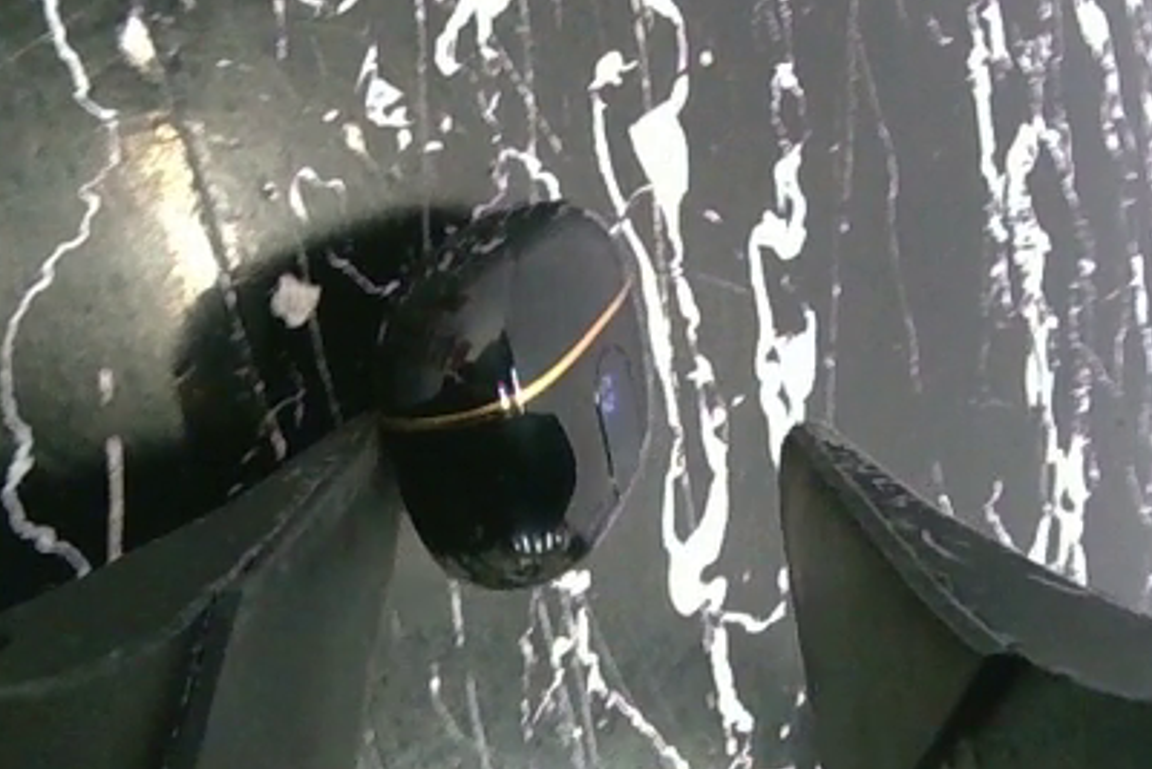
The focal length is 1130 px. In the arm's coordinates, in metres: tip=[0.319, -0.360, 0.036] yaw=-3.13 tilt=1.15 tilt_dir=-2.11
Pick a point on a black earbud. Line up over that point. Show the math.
Black earbud: at (511, 367)
Where the gripper would land: (585, 444)
Offset right in the picture ≈ -0.019 m
Offset up in the picture ≈ 0.010 m
Picture right, in the arm's axes = (cos(yaw), sin(yaw)) = (cos(-3.13), sin(-3.13)) = (-1.000, -0.012)
Picture up, in the arm's axes = (-sin(yaw), cos(yaw)) = (0.012, -1.000)
Move = offset right · picture right + offset up · picture up = -0.019 · (-1.000, -0.012) + 0.010 · (0.012, -1.000) = (0.019, -0.010) m
New position = tip + move = (0.319, -0.360) + (0.019, -0.010) = (0.338, -0.370) m
Length of the move = √(0.019² + (-0.010)²) = 0.021 m
Lined up before moving (within 0.02 m)? 0.021 ≥ 0.02, so no
